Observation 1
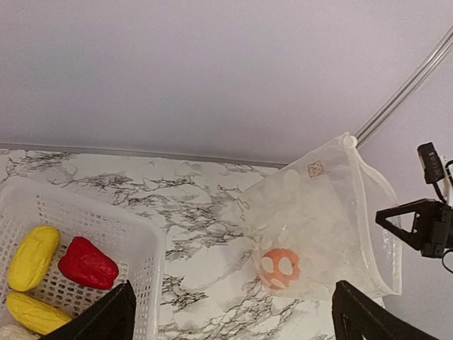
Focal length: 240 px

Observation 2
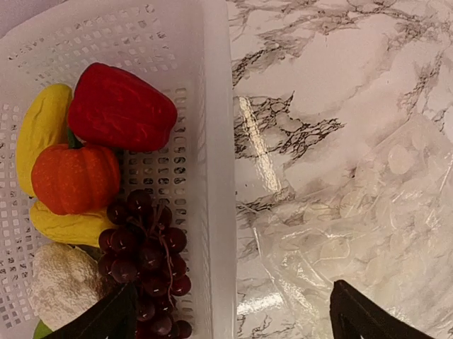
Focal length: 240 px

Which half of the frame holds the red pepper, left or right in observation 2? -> left
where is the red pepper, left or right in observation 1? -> left
